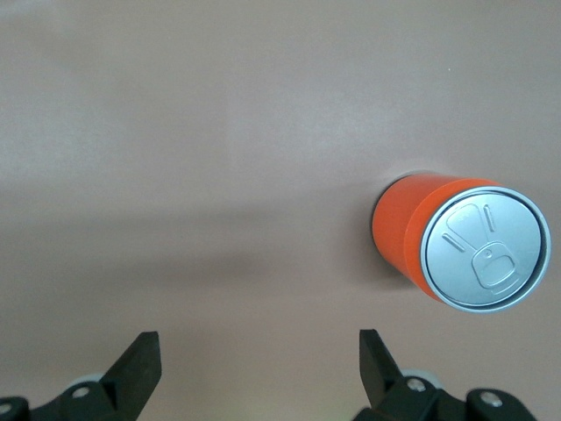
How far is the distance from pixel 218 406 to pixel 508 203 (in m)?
0.644

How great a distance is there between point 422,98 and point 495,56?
14.3 centimetres

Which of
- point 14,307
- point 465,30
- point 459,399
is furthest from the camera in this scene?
point 14,307

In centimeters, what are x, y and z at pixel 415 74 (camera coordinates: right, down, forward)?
(23.3, -23.9, 58.8)

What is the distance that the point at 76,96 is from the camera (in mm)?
593

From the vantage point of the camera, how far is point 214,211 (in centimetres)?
62.7

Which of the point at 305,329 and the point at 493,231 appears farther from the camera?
the point at 305,329

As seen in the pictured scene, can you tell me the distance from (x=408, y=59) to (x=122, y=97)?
19.91 inches

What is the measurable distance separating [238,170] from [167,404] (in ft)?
1.646

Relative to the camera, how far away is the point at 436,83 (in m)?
0.591

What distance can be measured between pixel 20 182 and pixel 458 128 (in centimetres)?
80.2

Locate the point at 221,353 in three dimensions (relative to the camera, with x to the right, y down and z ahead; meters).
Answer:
(-0.122, 0.281, 0.672)

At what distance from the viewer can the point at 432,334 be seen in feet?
2.187

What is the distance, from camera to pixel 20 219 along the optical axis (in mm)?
627

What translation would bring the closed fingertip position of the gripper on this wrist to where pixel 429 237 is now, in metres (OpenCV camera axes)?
(0.200, -0.027, 0.274)

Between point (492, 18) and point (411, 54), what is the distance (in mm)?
147

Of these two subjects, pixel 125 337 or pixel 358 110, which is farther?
pixel 125 337

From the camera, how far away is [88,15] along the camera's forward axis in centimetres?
57.2

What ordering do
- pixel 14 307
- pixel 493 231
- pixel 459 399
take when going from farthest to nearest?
pixel 14 307
pixel 493 231
pixel 459 399

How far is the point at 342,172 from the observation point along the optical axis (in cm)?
61.6

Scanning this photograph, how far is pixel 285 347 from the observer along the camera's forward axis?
67.0 cm

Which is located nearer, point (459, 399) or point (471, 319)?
point (459, 399)

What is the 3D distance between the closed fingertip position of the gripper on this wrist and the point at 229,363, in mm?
575

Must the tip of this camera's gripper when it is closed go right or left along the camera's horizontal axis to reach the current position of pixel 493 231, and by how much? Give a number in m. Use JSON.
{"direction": "right", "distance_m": 0.283}

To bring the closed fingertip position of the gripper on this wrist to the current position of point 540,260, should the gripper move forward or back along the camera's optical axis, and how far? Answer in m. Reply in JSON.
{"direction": "forward", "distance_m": 0.281}

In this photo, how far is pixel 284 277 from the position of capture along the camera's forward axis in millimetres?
647

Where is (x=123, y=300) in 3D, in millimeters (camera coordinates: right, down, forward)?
(-309, 172, 654)
